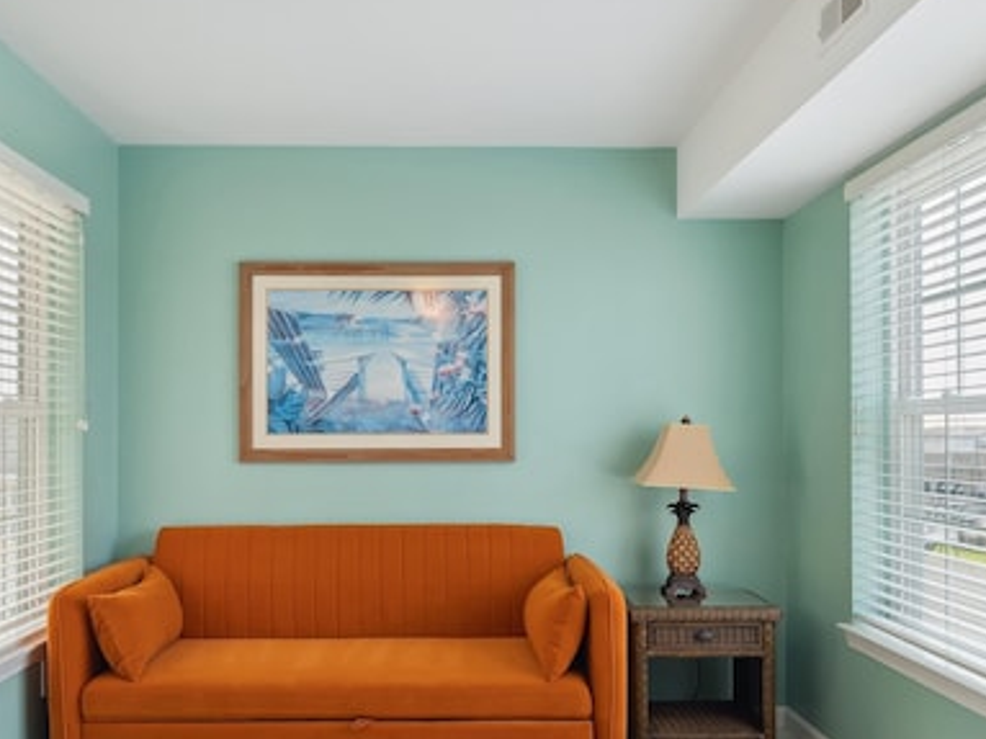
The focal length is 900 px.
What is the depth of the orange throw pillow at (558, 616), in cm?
294.1
